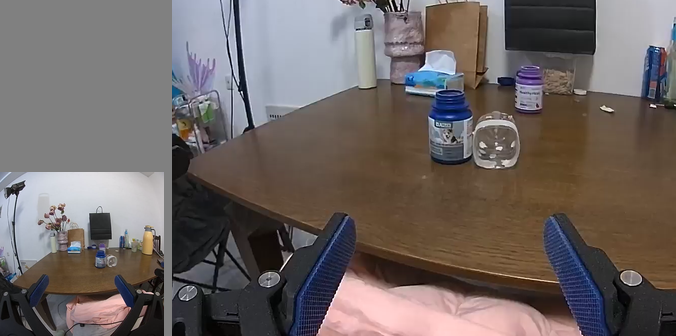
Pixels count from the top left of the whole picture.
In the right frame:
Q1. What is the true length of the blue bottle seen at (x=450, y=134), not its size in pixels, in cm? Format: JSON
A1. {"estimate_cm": 11}

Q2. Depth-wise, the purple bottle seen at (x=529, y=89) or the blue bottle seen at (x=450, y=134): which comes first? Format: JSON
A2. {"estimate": "blue bottle"}

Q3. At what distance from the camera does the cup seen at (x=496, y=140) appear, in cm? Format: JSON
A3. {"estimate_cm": 42}

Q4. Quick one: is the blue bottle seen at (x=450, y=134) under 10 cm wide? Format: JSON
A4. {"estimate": true}

